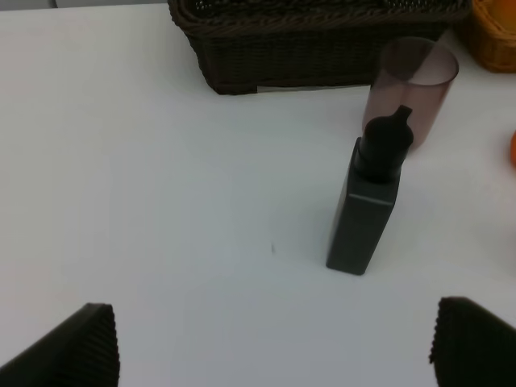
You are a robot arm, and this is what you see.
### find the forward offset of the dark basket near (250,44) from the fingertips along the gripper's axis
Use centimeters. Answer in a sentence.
The forward offset of the dark basket near (250,44) from the gripper's fingertips along the gripper's axis is 38.6 cm.

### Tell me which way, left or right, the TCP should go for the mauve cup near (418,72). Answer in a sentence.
Relative to the end effector, the mauve cup near (418,72) falls on the right.

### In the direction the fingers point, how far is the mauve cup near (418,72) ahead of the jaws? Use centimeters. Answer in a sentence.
Depth-wise, along the approach, the mauve cup near (418,72) lies in front of the fingers by 37.0 cm.

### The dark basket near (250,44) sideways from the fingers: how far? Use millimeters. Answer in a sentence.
In the left-right direction, the dark basket near (250,44) is displaced from the claw by 13 mm to the left.

